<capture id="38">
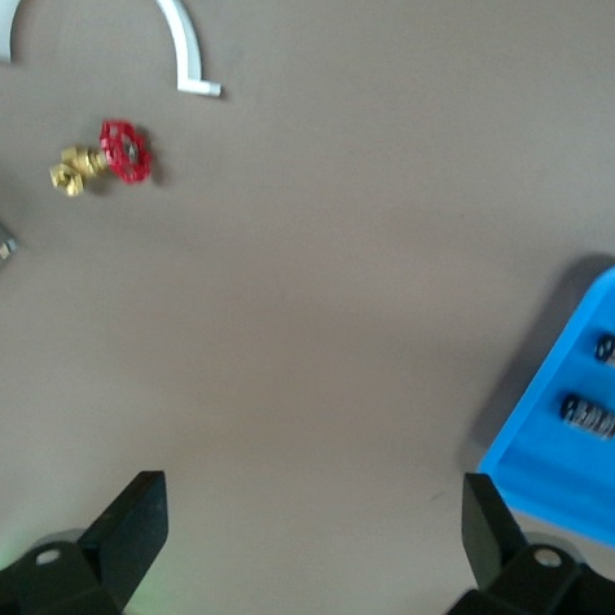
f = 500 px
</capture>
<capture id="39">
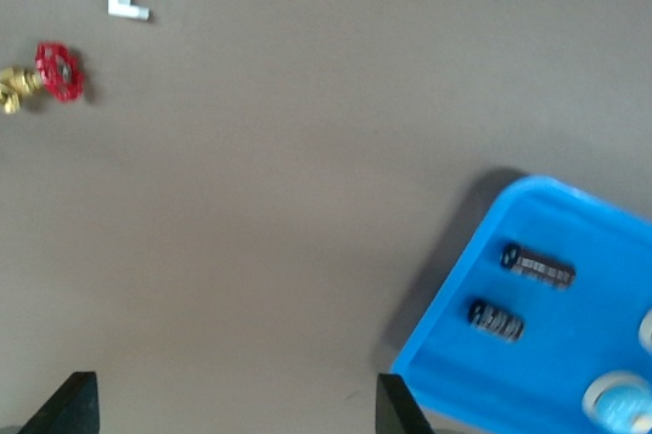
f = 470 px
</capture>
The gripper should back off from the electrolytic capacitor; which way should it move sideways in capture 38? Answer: left
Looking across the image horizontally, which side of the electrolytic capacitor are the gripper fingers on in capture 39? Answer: left
